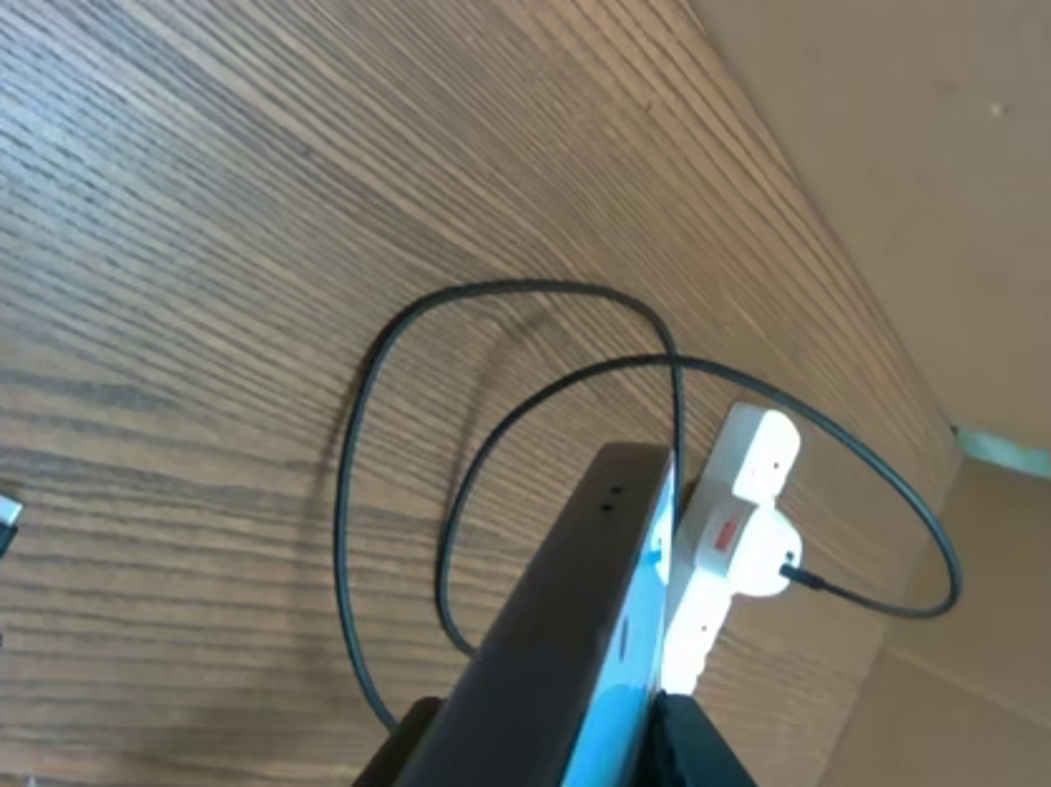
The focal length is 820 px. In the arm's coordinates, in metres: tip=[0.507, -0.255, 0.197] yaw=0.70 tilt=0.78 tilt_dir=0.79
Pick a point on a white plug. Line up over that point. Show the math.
White plug: at (740, 541)
Spot straight below the gripper: (17, 373)
Error right in the image ≈ 0.308 m
Error up in the image ≈ -0.145 m
Image right, in the arm's axes = (cos(yaw), sin(yaw)) = (cos(0.70), sin(0.70)) = (0.765, 0.644)
Image up, in the arm's axes = (-sin(yaw), cos(yaw)) = (-0.644, 0.765)
Move = error right × image right + error up × image up = 0.308 × (0.765, 0.644) + (-0.145) × (-0.644, 0.765) = (0.329, 0.087) m
New position = tip + move = (0.507, -0.255) + (0.329, 0.087) = (0.836, -0.168) m
Distance to move = √(0.329² + 0.087²) = 0.340 m
Already lined up (within 0.02 m)? 0.340 ≥ 0.02, so no
